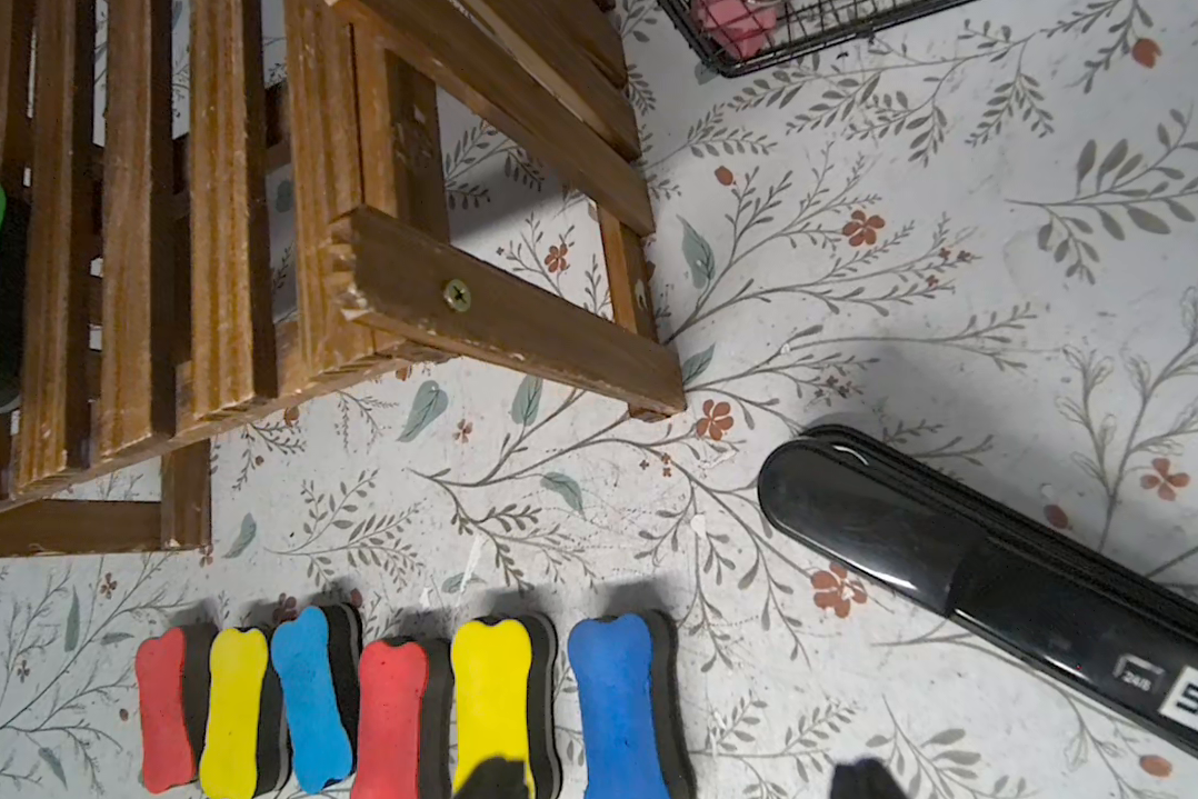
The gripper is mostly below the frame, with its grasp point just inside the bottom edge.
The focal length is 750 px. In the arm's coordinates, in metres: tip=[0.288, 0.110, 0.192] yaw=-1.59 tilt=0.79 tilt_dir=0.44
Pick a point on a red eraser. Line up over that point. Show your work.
Red eraser: pixel (402, 725)
Where the gripper would land: (905, 649)
Error right in the image ≈ -0.201 m
Error up in the image ≈ -0.036 m
Image right, in the arm's axes = (cos(yaw), sin(yaw)) = (cos(-1.59), sin(-1.59)) = (-0.019, -1.000)
Image up, in the arm's axes = (-sin(yaw), cos(yaw)) = (1.000, -0.019)
Move = error right × image right + error up × image up = -0.201 × (-0.019, -1.000) + (-0.036) × (1.000, -0.019) = (-0.032, 0.202) m
Goal = tip + move = (0.288, 0.110) + (-0.032, 0.202) = (0.256, 0.312) m
Length of the move = √((-0.032)² + 0.202²) = 0.205 m
Lined up before the move (within 0.02 m)? 0.205 ≥ 0.02, so no
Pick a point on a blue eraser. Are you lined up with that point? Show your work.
Blue eraser: pixel (313, 646)
Where the gripper would land: (905, 649)
Error right in the image ≈ -0.257 m
Error up in the image ≈ -0.010 m
Image right, in the arm's axes = (cos(yaw), sin(yaw)) = (cos(-1.59), sin(-1.59)) = (-0.019, -1.000)
Image up, in the arm's axes = (-sin(yaw), cos(yaw)) = (1.000, -0.019)
Move = error right × image right + error up × image up = -0.257 × (-0.019, -1.000) + (-0.010) × (1.000, -0.019) = (-0.005, 0.257) m
Goal = tip + move = (0.288, 0.110) + (-0.005, 0.257) = (0.283, 0.367) m
Length of the move = √((-0.005)² + 0.257²) = 0.257 m
Lined up (within 0.02 m)? 0.257 ≥ 0.02, so no
